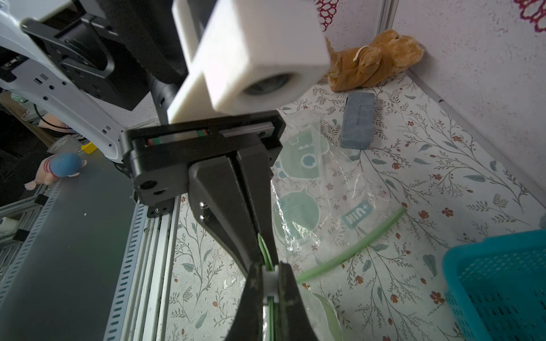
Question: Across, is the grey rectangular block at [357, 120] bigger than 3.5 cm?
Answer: Yes.

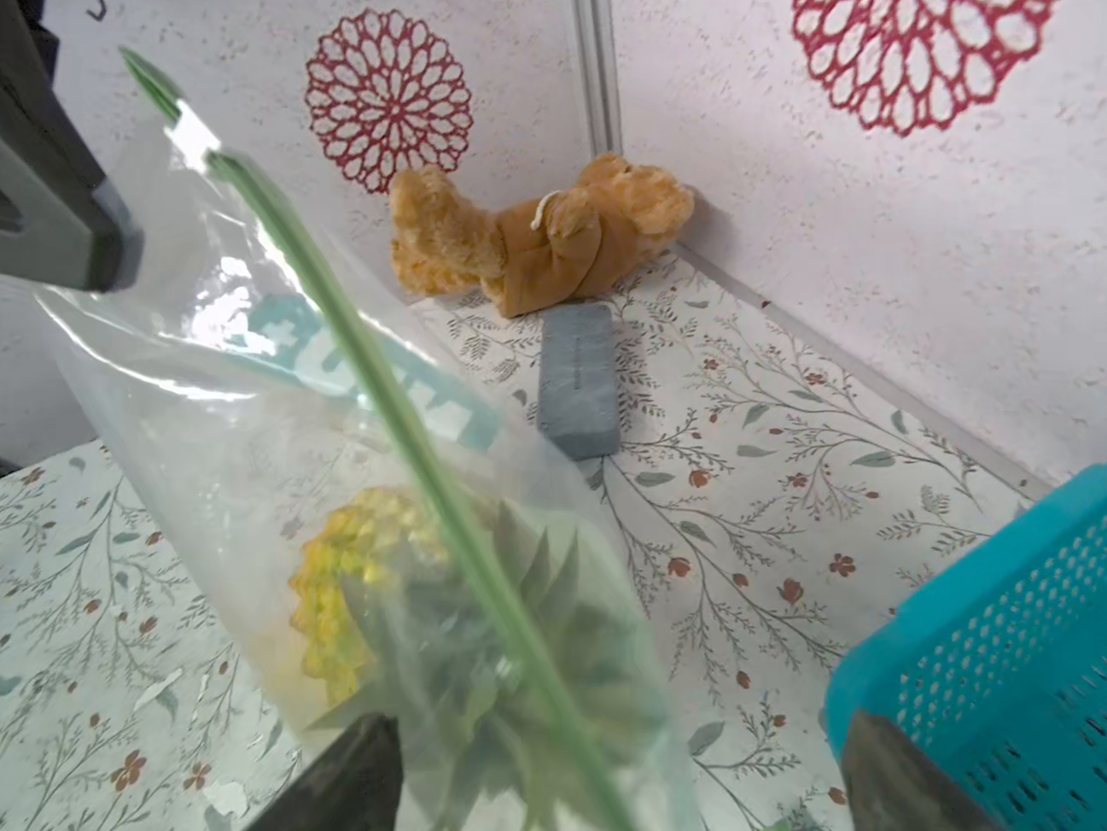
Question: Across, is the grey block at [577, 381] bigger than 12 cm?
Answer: No.

